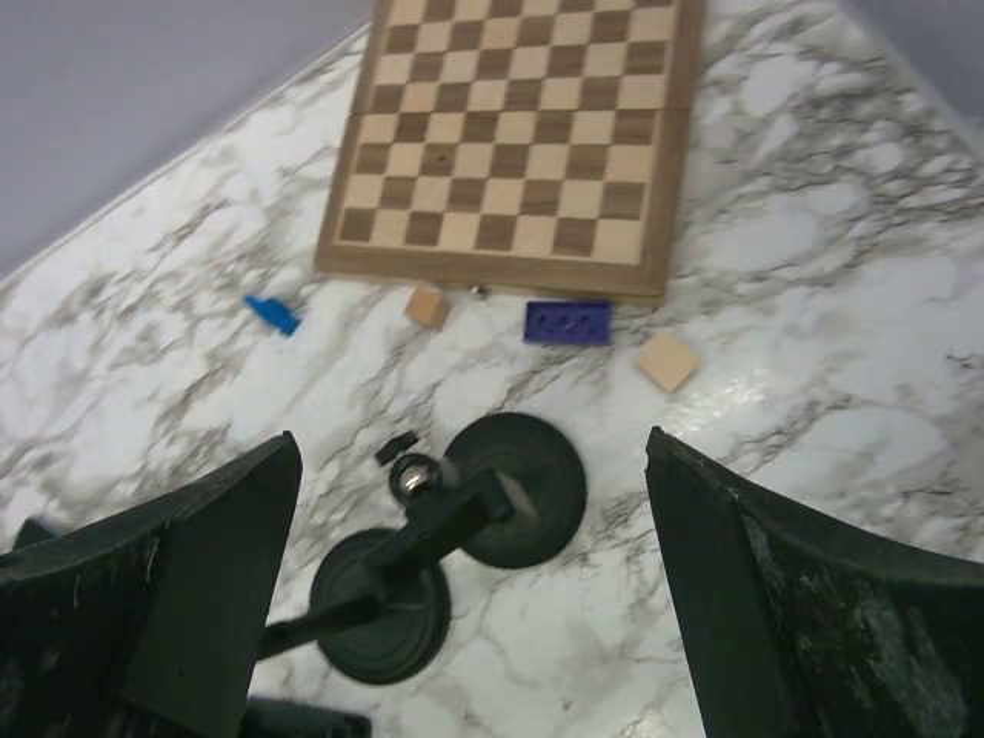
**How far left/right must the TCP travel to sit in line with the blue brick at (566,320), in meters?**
Right by 0.06 m.

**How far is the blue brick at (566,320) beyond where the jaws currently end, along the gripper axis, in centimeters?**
About 24 cm.

